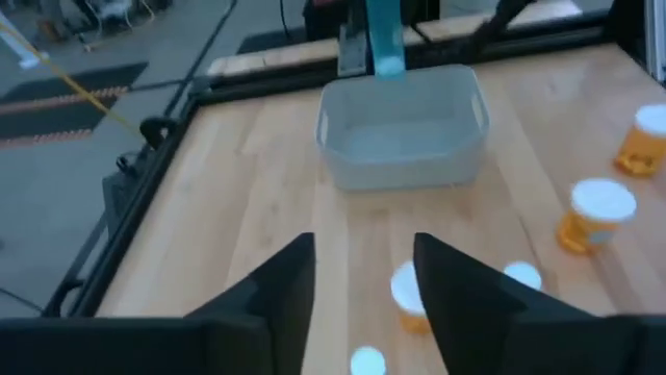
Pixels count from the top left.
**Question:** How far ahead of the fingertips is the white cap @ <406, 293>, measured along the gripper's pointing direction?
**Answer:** 127 millimetres

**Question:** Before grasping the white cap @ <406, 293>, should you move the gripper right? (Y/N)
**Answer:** Y

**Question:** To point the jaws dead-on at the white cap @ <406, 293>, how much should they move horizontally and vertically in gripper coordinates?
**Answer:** 46 millimetres to the right, 112 millimetres down

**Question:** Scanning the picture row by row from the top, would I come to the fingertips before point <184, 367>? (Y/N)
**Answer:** Y

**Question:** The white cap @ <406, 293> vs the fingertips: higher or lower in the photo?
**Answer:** lower

